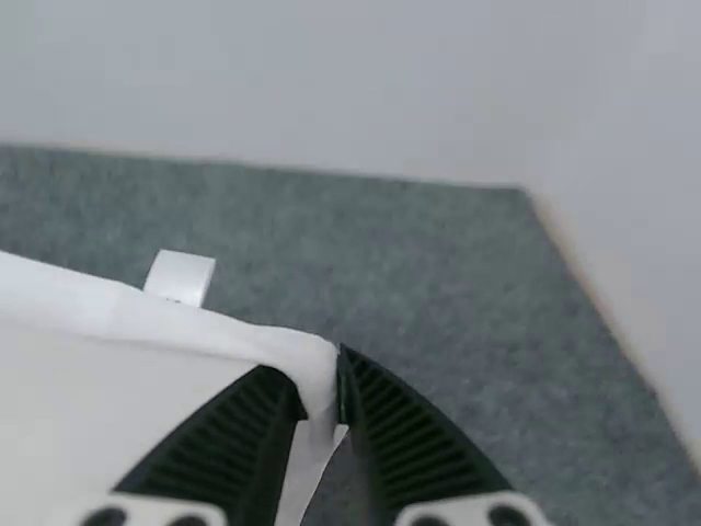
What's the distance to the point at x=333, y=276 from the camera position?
Approximately 462 mm.

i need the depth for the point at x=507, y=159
Approximately 636 mm.

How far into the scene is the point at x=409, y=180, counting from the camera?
Approximately 585 mm.

